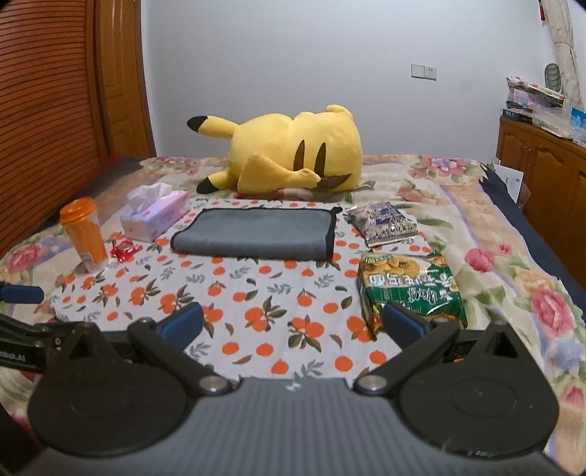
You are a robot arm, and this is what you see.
Operator: Not the pixel distance, the real one: how far is the green snack bag at (410, 285) from pixel (394, 457) in centimetres? Round it. Spell it out.
Robot: Thirty-two centimetres
Operator: Estimate the camera's range to pixel (456, 258). Give it in centimetres. Round it. Spell it out.
Robot: Forty-four centimetres
Operator: How much distance separates the camera from pixel (394, 457) in centimetres? Round it. Spell it out.
Robot: Three centimetres
Operator: From where this photo was taken, how far away is the green snack bag at (410, 285) in centimetres? Round it. Spell it out.
Robot: Thirty-three centimetres
Operator: What is the depth value of pixel (477, 116) in centimetres? Round it. Spell it out.
Robot: One hundred thirty-four centimetres
Operator: I need the actual distance from pixel (461, 130) to pixel (456, 258), not the on-screen one. Give it in centimetres. Round it. Spell it out.
Robot: One hundred forty-six centimetres
